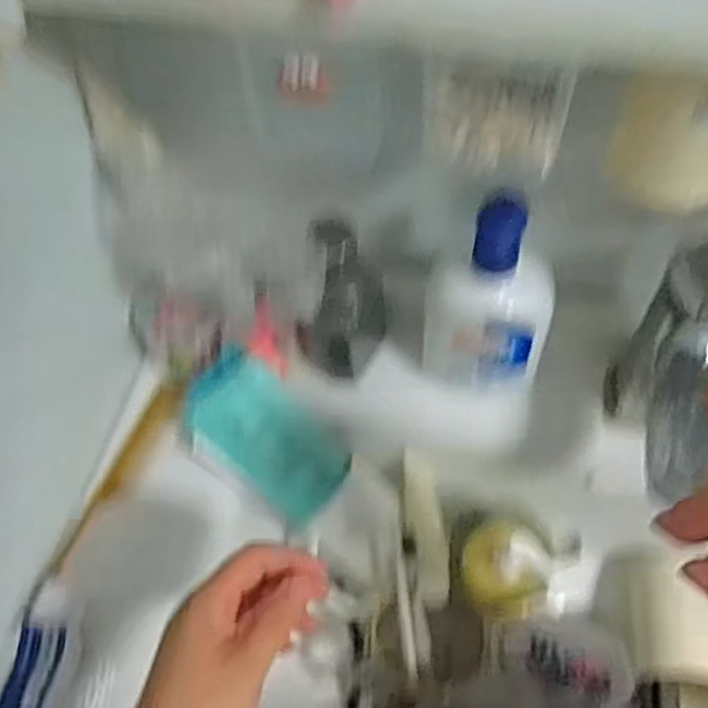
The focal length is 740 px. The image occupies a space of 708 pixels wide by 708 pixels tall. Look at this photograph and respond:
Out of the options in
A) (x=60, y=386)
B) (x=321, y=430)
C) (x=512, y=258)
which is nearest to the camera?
(x=512, y=258)

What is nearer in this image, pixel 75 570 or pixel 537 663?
pixel 75 570

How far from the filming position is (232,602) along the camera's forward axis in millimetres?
354

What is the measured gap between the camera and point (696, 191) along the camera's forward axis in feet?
1.307

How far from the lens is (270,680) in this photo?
594 millimetres

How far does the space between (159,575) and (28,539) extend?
3.78 inches

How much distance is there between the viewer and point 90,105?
1.547ft

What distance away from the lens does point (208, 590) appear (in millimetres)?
353

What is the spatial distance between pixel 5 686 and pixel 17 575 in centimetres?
7.2

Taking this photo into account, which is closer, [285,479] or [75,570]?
[75,570]

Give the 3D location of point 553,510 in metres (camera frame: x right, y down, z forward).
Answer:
(0.165, 0.129, 0.610)

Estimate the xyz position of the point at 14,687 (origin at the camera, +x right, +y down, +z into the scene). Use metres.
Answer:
(-0.225, 0.221, 0.489)

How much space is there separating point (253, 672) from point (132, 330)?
32.5 centimetres

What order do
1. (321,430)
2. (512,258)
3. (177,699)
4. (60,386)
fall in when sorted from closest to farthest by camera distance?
1. (177,699)
2. (512,258)
3. (60,386)
4. (321,430)

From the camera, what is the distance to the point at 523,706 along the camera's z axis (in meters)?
0.569

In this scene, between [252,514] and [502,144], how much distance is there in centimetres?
35.7

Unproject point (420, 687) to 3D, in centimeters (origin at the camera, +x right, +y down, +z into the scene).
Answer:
(5.3, 26.2, 58.0)

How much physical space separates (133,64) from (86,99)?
0.050 metres

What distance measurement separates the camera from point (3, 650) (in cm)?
50.9

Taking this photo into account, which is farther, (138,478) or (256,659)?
(138,478)

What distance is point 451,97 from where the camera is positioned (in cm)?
35.5

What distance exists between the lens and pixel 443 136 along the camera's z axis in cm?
36.9

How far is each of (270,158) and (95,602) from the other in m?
0.334
